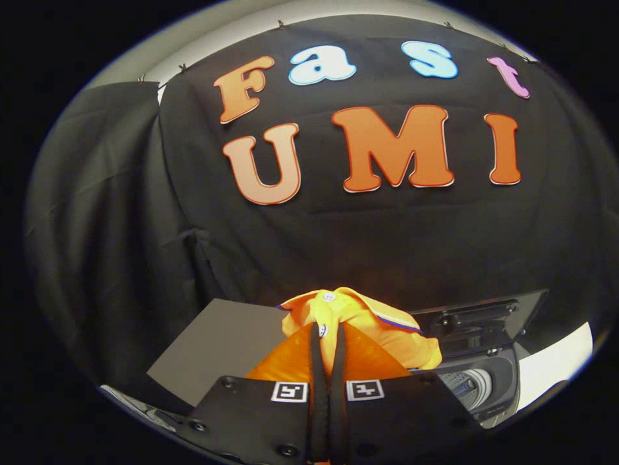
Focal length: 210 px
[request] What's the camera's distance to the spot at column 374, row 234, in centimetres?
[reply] 68.2 cm from the camera.
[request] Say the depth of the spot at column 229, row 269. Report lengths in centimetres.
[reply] It's about 90.9 cm away.
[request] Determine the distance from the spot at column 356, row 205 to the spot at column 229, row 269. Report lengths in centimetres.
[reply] Roughly 65.7 cm in a straight line.
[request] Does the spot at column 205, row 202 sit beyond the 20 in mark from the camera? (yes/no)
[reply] Yes
